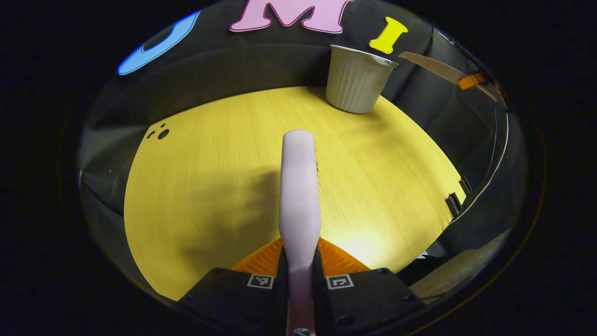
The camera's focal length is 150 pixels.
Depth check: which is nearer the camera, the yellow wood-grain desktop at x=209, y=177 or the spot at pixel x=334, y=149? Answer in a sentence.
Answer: Depth-wise, of the yellow wood-grain desktop at x=209, y=177 and the spot at pixel x=334, y=149, the nearer is the yellow wood-grain desktop at x=209, y=177.
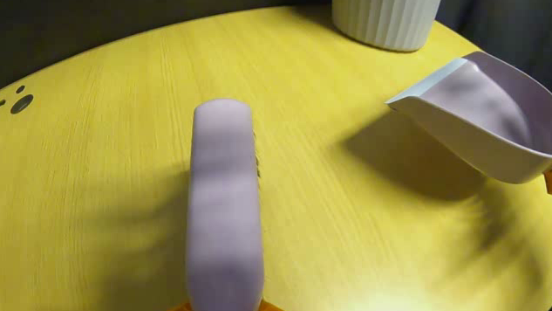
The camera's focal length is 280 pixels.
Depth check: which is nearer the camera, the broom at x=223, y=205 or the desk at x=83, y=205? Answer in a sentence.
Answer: Depth-wise, of the broom at x=223, y=205 and the desk at x=83, y=205, the nearer is the broom.
